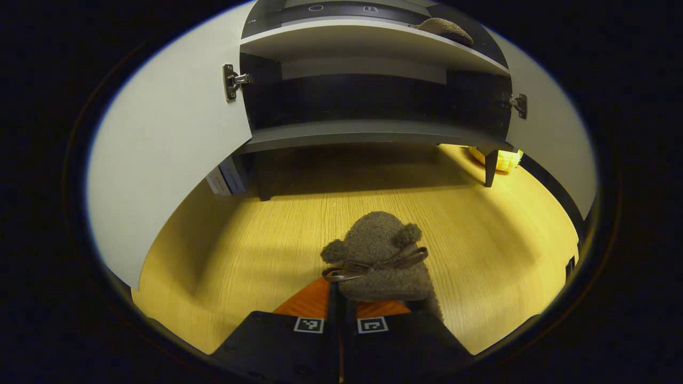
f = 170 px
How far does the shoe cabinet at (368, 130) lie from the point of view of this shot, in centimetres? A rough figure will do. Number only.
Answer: 19
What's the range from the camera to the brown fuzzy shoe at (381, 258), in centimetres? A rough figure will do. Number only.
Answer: 12
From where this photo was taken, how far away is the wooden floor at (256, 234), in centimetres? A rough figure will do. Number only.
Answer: 23
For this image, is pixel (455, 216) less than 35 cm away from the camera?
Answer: yep
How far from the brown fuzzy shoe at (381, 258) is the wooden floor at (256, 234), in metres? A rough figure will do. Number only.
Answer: 0.19
